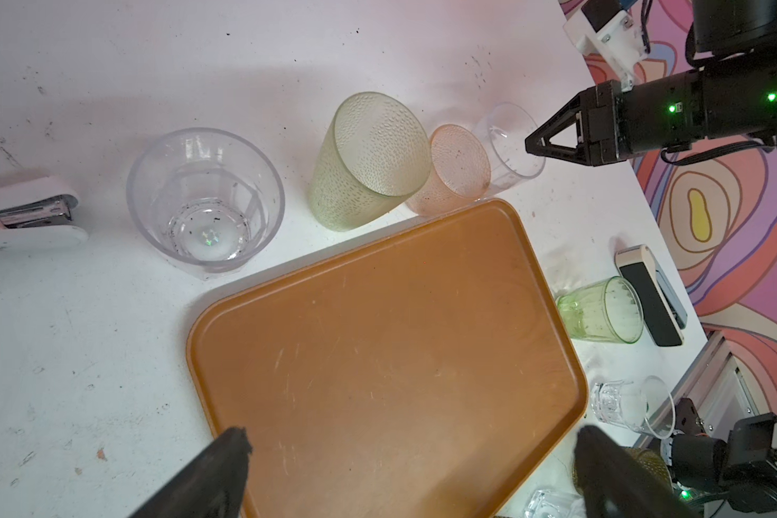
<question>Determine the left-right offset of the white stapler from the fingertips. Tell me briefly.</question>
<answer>Roughly 24.4 cm to the left.</answer>
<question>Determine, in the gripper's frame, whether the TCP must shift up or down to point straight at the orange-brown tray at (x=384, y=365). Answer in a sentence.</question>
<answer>It's down in the gripper's frame.</answer>
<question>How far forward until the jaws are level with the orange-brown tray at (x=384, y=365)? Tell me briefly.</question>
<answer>The orange-brown tray: 18.9 cm.</answer>
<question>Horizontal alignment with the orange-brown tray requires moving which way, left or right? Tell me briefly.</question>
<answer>Hmm, left.</answer>
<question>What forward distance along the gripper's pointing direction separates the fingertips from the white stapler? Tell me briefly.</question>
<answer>Roughly 14.4 cm ahead of the tips.</answer>
